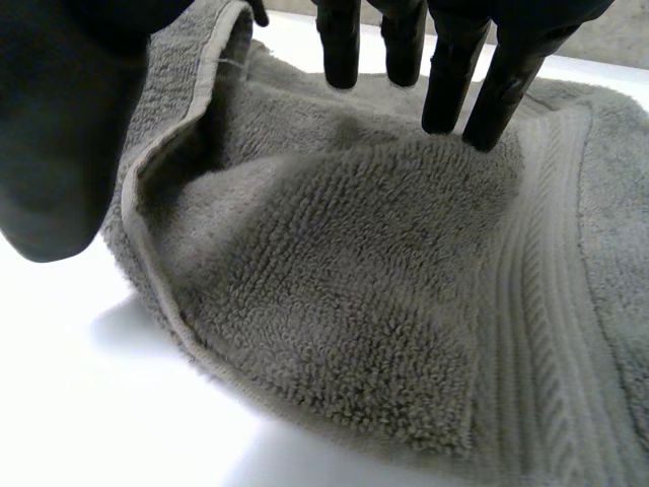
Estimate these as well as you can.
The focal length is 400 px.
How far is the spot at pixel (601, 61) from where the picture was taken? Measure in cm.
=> 60.4 cm
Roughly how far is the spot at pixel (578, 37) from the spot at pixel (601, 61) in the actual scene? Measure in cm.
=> 5.2 cm
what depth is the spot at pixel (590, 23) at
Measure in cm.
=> 59.5 cm
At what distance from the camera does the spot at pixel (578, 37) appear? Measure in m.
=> 0.610 m
